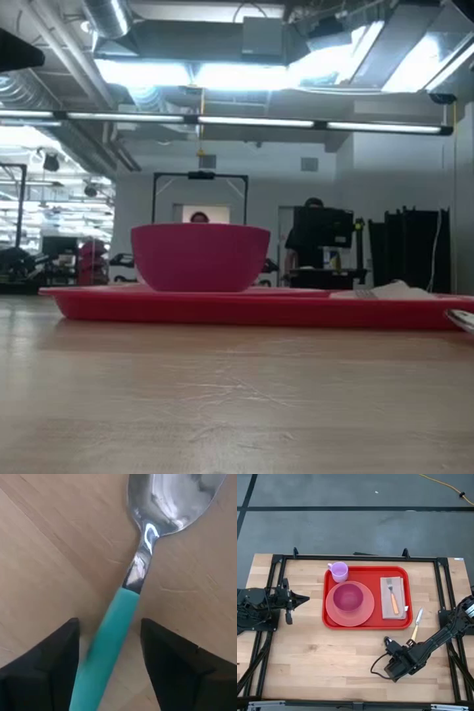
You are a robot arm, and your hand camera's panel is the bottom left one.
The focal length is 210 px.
Query: how much distance between gripper fingers and the teal-handled spoon near <145, 560>
Report lengths in millimeters.
Result: 38 millimetres
